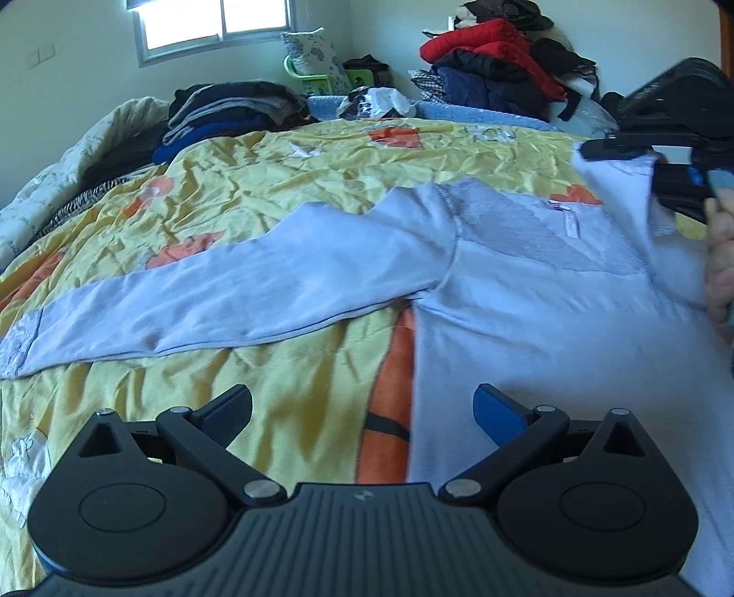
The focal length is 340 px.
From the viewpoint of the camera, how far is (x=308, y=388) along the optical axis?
0.17m

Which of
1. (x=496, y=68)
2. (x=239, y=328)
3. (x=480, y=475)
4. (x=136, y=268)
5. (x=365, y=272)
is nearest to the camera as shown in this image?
(x=480, y=475)

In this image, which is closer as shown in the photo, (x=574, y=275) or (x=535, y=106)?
(x=574, y=275)

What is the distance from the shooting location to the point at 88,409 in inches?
6.02

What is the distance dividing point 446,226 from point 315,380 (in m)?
0.17

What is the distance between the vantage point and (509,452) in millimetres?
70

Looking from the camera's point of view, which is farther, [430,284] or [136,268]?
[136,268]

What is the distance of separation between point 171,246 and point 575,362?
13.34 inches

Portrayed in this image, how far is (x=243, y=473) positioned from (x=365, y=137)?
1.783 feet

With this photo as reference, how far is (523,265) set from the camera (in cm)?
22.4

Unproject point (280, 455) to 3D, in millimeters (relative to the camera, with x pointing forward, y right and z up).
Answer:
(142, -37, -68)

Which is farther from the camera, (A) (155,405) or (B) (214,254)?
(B) (214,254)

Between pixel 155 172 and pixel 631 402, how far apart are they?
0.78 meters

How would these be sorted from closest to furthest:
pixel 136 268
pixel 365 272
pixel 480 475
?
pixel 480 475
pixel 365 272
pixel 136 268

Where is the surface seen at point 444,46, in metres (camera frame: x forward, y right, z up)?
(1.275, 0.392, 1.245)

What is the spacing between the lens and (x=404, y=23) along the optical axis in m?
1.82

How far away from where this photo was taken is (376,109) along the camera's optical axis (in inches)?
27.08

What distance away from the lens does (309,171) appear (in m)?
0.39

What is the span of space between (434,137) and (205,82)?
5.982 feet

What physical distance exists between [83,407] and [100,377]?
0.082 ft

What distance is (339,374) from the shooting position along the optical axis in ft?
0.57

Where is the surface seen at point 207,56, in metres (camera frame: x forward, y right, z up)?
(1.478, -0.921, 1.473)

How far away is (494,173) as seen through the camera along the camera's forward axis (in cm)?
37.5
